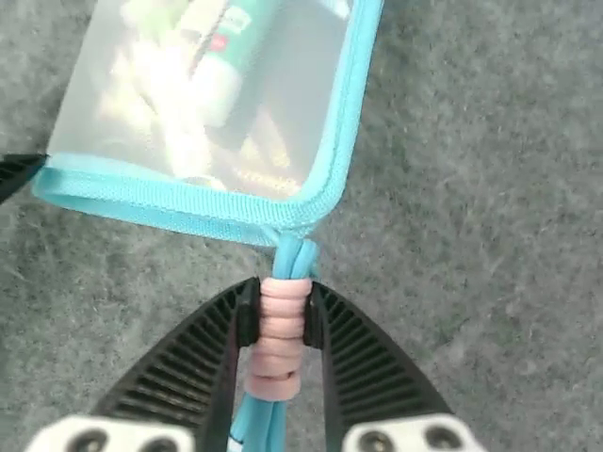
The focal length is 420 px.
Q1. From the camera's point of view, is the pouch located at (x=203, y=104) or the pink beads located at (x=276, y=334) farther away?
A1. The pouch is the farther one.

